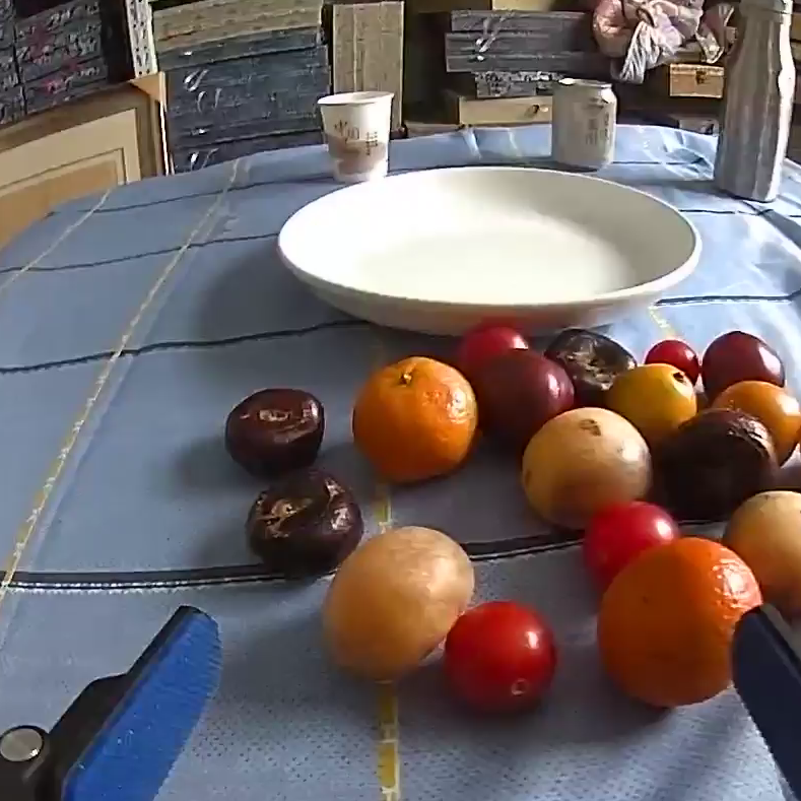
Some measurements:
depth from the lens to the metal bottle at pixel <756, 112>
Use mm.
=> The metal bottle at pixel <756, 112> has a depth from the camera of 490 millimeters.
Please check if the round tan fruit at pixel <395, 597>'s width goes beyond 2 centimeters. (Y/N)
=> Y
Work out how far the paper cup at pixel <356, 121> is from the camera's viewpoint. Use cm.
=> The distance from the camera to the paper cup at pixel <356, 121> is 52 centimeters.
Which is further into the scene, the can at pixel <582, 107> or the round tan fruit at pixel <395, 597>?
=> Of the pair the can at pixel <582, 107> and the round tan fruit at pixel <395, 597>, the one farther out is the can.
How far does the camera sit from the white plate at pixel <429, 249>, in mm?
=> Along the camera's viewing axis, the white plate at pixel <429, 249> is 408 millimeters out.
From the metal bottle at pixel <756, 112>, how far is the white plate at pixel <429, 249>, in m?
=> The straight-line distance between the metal bottle at pixel <756, 112> and the white plate at pixel <429, 249> is 0.36 meters.
